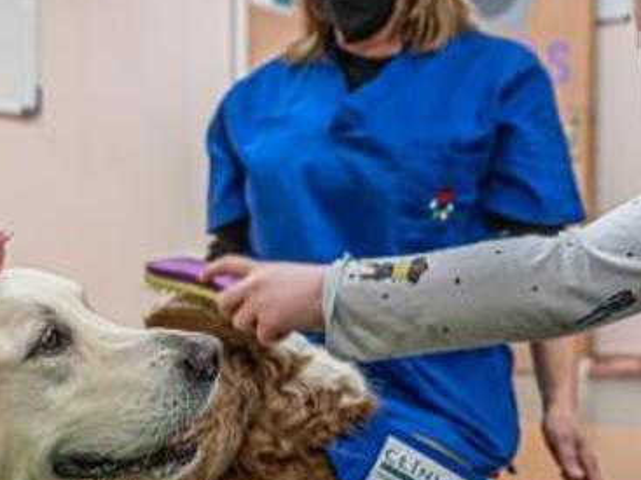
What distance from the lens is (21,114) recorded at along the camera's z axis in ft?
14.3

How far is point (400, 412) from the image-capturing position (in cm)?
175

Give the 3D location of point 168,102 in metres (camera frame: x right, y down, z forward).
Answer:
(-0.64, -0.58, 5.20)

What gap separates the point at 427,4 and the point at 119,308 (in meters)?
2.90

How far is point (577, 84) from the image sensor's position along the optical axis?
6.68 meters

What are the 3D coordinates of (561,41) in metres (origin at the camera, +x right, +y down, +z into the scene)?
(1.24, -1.04, 6.72)

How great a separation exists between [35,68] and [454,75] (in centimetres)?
261

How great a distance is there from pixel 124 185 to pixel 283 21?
149 centimetres

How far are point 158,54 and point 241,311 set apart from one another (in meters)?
3.89

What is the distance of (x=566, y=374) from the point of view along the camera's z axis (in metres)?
2.21

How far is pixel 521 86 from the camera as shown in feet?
7.11

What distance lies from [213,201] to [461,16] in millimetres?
562

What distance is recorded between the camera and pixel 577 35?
263 inches

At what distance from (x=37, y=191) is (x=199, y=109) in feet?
3.82

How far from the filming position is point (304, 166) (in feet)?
7.03

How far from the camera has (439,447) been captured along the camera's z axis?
1.73 m

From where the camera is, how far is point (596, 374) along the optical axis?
652 centimetres

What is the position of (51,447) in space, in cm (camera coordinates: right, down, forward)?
(-28, 21, 125)
